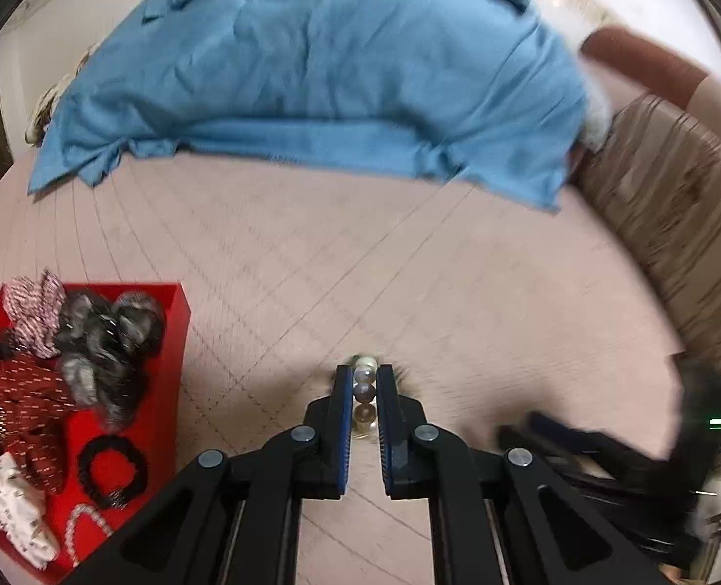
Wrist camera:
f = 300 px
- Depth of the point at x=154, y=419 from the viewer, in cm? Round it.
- From where the picture was taken, the point at x=154, y=419 is about 13 cm away.
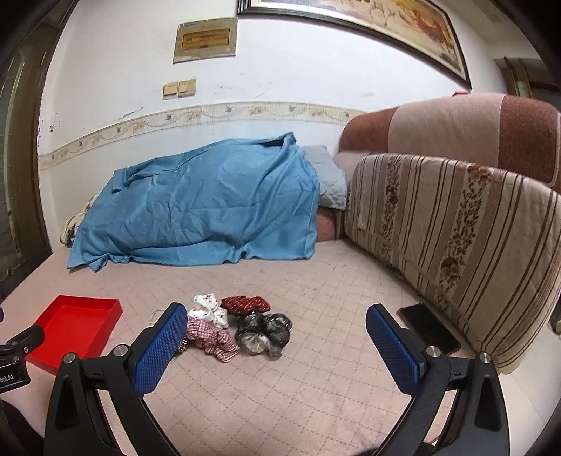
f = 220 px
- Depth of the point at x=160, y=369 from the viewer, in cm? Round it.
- From where the picture was taken, the point at x=160, y=369 is about 7 cm away.
